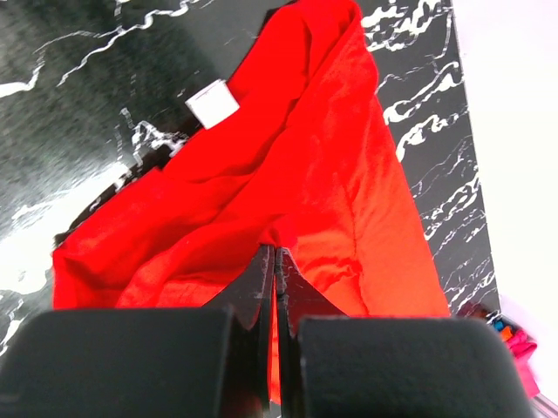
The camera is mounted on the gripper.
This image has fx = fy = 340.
(1) Compute the depth of the spot at 187,244 in camera coordinates.
A: 0.465 m B: 1.643 m C: 0.874 m D: 0.247 m
Solution: D: 0.247 m
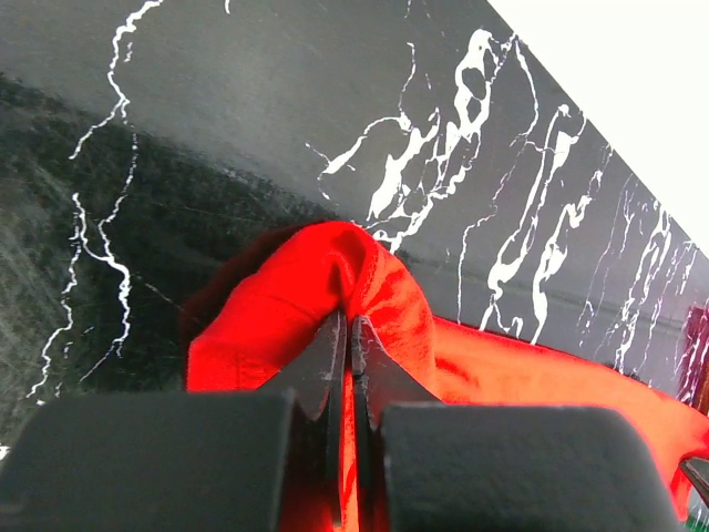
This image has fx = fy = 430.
(2) Compute the depth of the spot at 142,338 in camera coordinates.
A: 0.031 m B: 0.063 m C: 0.126 m
Solution: C: 0.126 m
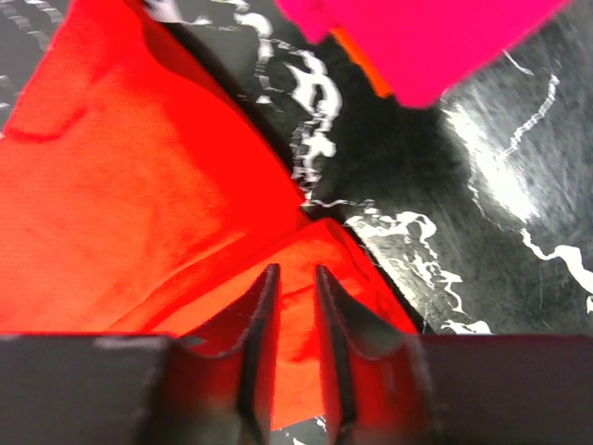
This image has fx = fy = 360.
(3) Compute the depth of the spot at 395,75 in camera coordinates.
A: 0.203 m B: 0.051 m C: 0.403 m D: 0.102 m
Solution: D: 0.102 m
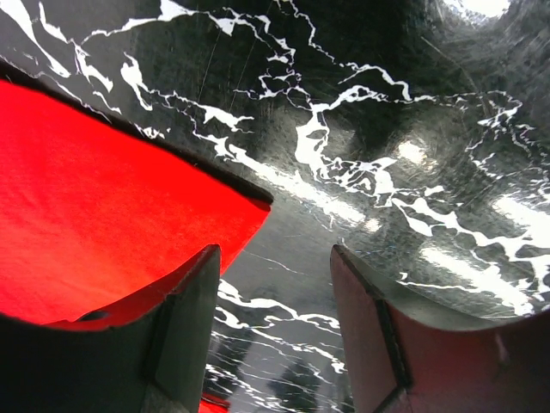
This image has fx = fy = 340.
(4) Compute the depth of the spot at 143,295 in camera coordinates.
A: 0.092 m B: 0.046 m
Solution: A: 0.092 m
